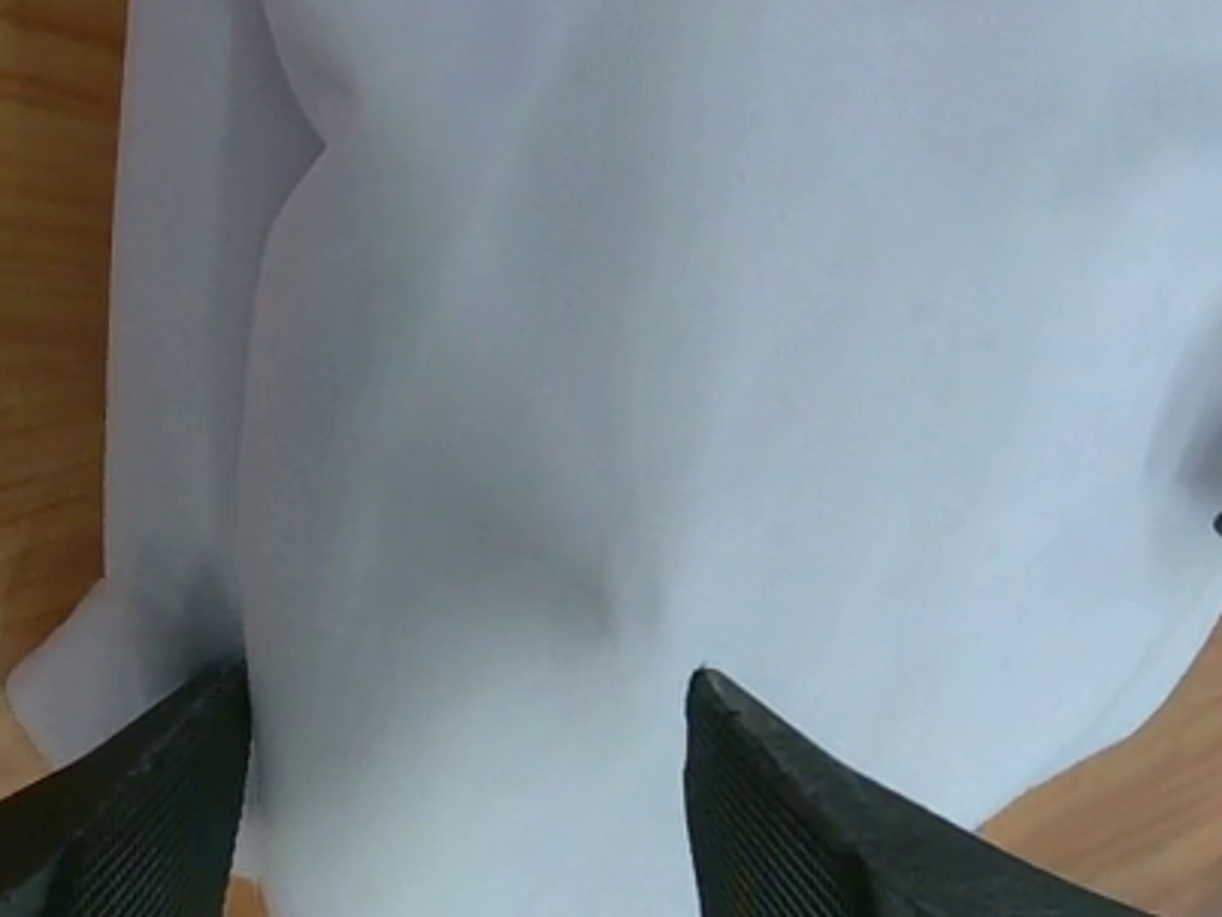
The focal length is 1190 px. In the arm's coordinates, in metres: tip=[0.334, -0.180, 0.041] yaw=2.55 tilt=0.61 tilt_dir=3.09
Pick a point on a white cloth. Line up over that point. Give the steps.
White cloth: pixel (775, 243)
Where the gripper would land: (445, 682)
Gap right in the image ≈ 0.047 m
Gap up in the image ≈ 0.051 m
Image right, in the arm's axes = (cos(yaw), sin(yaw)) = (cos(2.55), sin(2.55)) = (-0.830, 0.558)
Image up, in the arm's axes = (-sin(yaw), cos(yaw)) = (-0.558, -0.830)
Move = gap right × image right + gap up × image up = 0.047 × (-0.830, 0.558) + 0.051 × (-0.558, -0.830) = (-0.067, -0.016) m
New position = tip + move = (0.334, -0.180) + (-0.067, -0.016) = (0.267, -0.196) m
Length of the move = √((-0.067)² + (-0.016)²) = 0.069 m
Lined up already (within 0.02 m)? 0.069 ≥ 0.02, so no
